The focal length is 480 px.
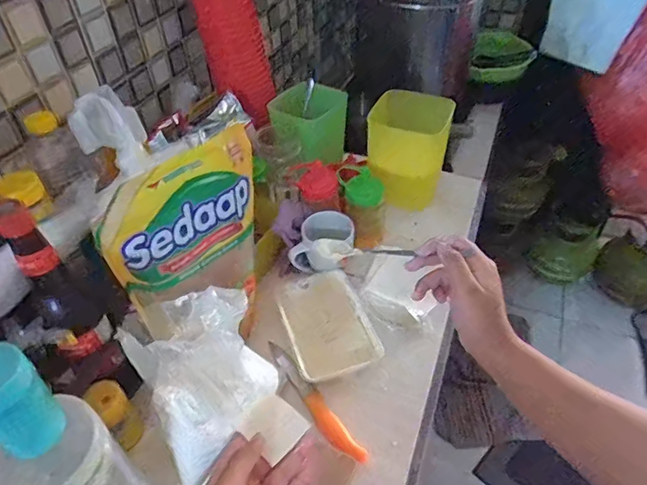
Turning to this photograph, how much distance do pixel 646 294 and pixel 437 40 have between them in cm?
141.0

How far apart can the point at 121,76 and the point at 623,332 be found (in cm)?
181.8

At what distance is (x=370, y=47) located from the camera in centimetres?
138.6

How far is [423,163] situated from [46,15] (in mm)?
587

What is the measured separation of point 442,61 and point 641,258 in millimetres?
1176

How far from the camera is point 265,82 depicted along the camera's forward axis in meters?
0.849

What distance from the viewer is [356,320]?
2.262ft

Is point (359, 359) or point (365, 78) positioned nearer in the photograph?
point (359, 359)

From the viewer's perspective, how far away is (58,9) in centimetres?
61.2

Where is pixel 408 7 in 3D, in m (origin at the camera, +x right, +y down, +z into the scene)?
(0.212, -0.583, 1.202)

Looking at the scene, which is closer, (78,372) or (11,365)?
(11,365)

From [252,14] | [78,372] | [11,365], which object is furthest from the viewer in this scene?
[252,14]

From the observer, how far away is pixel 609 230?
209.7 cm

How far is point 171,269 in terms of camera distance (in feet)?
1.788

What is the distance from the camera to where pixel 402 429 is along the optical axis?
60.6 cm

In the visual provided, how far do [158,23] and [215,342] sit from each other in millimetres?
554

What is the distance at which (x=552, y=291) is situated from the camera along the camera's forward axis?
1.866m

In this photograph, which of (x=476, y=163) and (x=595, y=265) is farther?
(x=595, y=265)

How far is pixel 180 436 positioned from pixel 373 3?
3.883ft

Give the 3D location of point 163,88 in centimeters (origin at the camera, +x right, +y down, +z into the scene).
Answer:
(-27.0, -25.9, 81.6)

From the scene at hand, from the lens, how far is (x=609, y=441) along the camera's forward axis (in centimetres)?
41.7

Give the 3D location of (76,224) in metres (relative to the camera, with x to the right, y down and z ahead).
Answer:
(-0.280, -0.021, 0.551)

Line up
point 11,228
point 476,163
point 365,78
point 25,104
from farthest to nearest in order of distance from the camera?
1. point 476,163
2. point 365,78
3. point 25,104
4. point 11,228
